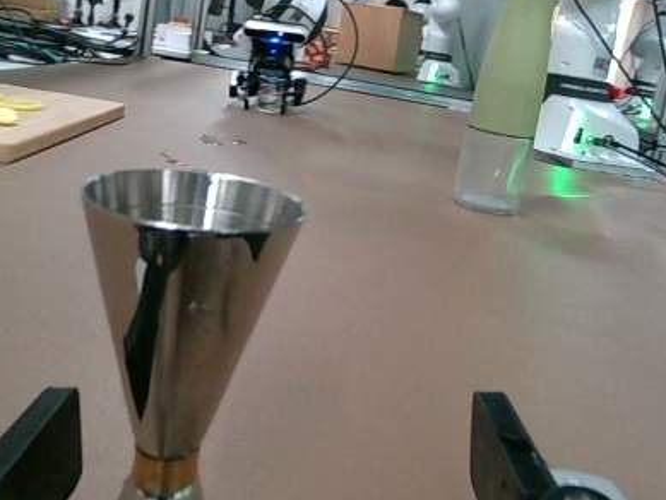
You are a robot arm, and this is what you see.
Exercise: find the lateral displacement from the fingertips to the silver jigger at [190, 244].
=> Left 0.013 m
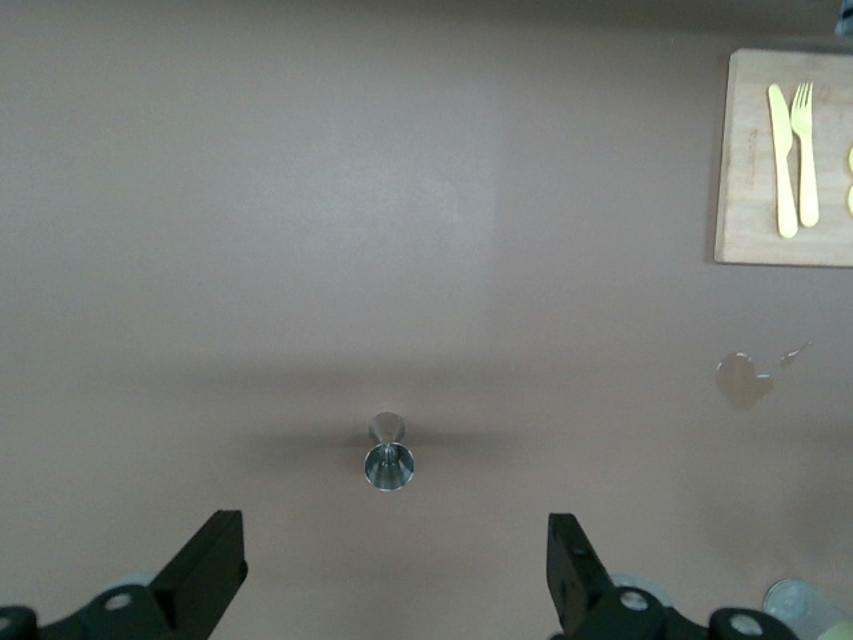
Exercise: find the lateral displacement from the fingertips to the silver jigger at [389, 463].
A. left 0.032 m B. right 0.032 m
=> A. left 0.032 m
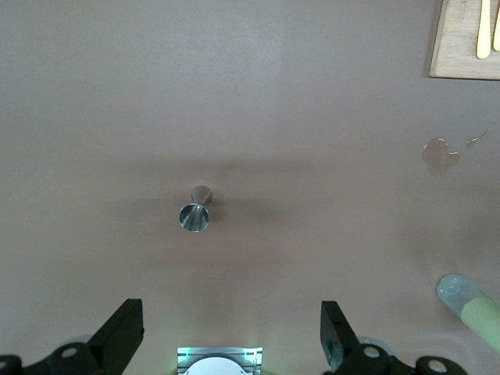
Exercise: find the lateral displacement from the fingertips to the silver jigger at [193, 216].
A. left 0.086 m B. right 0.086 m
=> A. left 0.086 m
